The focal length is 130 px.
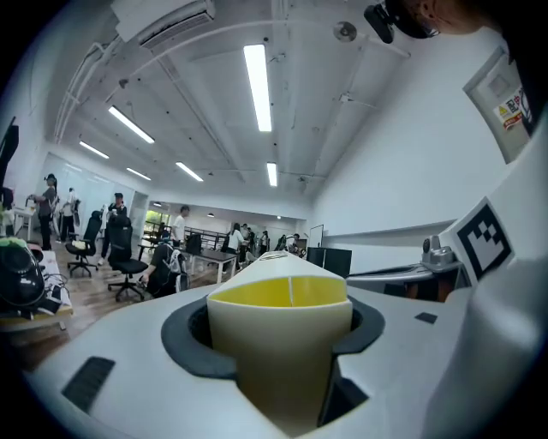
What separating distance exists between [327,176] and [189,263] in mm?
4792

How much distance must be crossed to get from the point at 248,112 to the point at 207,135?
1438 mm

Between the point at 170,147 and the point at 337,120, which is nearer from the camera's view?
the point at 337,120

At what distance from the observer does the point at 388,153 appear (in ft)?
3.48

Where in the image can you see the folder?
(280, 330)

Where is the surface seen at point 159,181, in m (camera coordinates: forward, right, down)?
(4.798, -5.432, -1.717)

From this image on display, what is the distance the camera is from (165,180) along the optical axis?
4.81 m

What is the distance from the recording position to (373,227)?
1.30 meters

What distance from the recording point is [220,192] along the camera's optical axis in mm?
4880

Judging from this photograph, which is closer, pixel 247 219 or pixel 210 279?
pixel 210 279

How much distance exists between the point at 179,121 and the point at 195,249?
3040 mm

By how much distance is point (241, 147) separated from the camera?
10.028ft

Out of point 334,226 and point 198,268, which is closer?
point 334,226

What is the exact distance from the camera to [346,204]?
6.835 ft

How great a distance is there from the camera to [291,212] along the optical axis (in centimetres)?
476.2

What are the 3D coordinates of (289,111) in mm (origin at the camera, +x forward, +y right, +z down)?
(1796, 250, -1784)

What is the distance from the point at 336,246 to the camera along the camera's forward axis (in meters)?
2.55

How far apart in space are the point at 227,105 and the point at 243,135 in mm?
800
